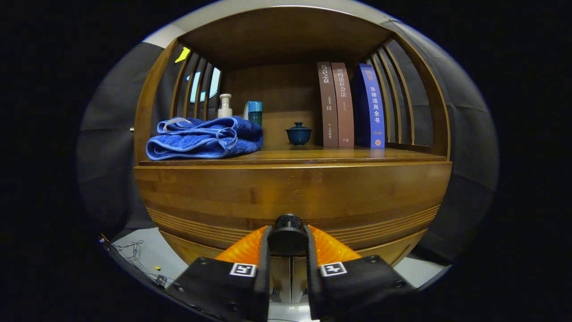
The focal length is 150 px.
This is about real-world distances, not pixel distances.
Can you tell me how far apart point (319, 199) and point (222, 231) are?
12.3cm

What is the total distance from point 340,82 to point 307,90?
0.18m

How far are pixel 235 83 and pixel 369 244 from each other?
2.082 ft

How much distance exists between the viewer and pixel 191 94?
285 millimetres

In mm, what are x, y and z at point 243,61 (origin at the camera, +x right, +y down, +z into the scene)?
(-163, -432, 370)

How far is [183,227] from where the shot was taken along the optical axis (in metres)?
0.15

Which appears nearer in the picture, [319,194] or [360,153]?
[319,194]

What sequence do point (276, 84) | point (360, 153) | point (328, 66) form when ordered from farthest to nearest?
point (276, 84) → point (328, 66) → point (360, 153)

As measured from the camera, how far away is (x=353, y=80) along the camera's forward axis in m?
0.33

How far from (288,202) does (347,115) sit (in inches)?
10.94

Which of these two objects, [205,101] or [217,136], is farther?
[205,101]

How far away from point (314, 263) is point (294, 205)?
2.89 inches

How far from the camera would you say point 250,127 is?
0.23 metres

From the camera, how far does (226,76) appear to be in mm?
426

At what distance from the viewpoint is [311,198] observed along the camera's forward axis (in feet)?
0.46

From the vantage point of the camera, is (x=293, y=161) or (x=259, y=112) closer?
(x=293, y=161)

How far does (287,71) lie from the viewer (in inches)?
16.62

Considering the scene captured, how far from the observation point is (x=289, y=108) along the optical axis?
454 millimetres

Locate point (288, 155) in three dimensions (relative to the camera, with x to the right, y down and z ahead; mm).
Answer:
(-1, -15, 175)

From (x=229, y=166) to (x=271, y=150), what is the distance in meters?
0.12

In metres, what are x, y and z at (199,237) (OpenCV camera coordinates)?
(-0.124, 0.112, 0.151)

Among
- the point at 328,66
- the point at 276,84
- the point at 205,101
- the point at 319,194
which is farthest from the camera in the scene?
the point at 276,84

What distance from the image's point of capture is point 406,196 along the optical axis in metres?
0.14
